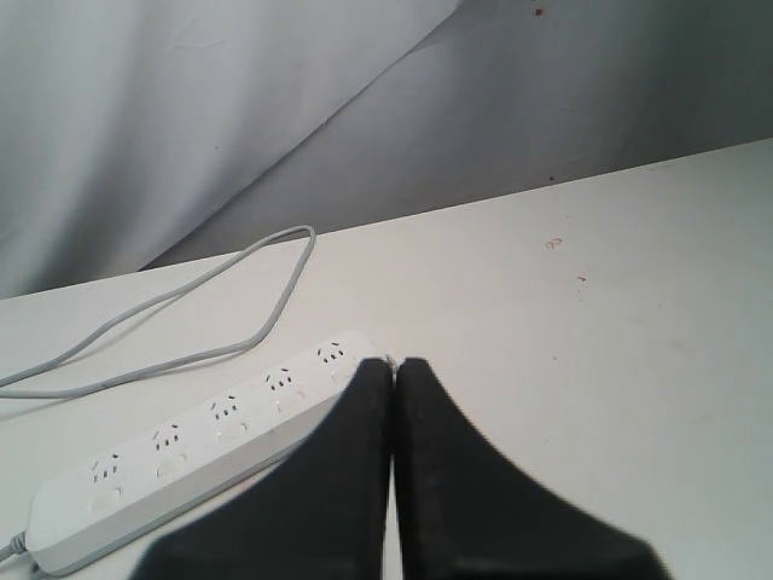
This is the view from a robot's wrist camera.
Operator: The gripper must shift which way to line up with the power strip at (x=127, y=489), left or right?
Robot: left
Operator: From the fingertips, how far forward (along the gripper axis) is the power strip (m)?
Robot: 0.21 meters
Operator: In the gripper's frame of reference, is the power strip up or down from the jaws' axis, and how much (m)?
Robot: 0.19 meters down
